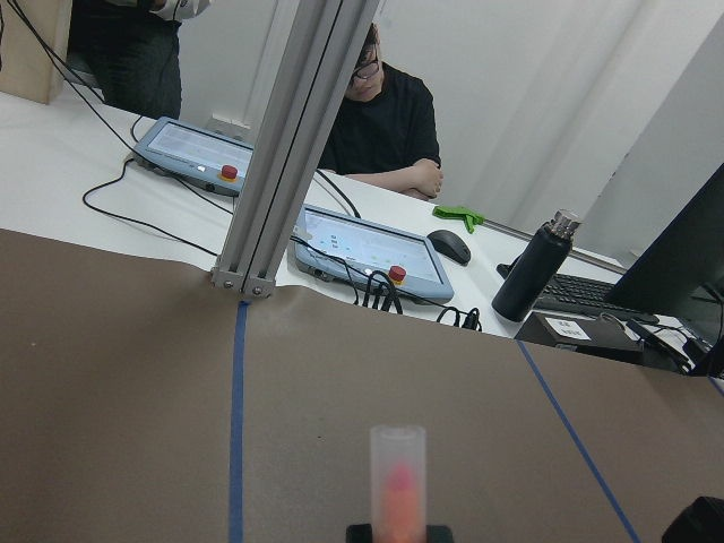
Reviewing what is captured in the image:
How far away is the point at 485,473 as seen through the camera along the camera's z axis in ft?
1.682

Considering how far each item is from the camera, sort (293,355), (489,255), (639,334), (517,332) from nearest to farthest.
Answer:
1. (293,355)
2. (517,332)
3. (639,334)
4. (489,255)

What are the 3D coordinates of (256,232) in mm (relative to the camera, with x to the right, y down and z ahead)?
(-111, -44, 552)

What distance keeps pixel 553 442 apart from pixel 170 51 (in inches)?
49.08

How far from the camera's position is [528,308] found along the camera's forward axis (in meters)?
1.019

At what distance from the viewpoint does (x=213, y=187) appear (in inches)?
38.50

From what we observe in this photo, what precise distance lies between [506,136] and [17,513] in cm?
261.7

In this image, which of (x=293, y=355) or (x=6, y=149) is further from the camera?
(x=6, y=149)

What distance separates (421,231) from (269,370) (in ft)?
2.503

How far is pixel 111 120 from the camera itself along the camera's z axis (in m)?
1.078

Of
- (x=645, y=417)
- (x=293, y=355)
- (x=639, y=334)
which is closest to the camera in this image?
(x=293, y=355)

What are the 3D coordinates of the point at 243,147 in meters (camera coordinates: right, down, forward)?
(-0.257, -0.275, 1.143)

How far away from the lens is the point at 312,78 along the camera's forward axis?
472 millimetres

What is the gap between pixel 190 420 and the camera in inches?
17.01

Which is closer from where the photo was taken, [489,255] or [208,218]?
[208,218]

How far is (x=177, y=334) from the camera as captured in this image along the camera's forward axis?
1.659 ft

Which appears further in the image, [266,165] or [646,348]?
[646,348]

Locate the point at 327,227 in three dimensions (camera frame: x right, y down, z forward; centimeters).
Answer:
(-6.5, -8.6, 98.8)

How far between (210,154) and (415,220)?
0.492 meters

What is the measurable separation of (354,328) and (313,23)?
0.332 meters

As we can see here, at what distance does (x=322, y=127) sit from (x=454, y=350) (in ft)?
1.085

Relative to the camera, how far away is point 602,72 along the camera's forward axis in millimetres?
2283

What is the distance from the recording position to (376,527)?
0.482 ft
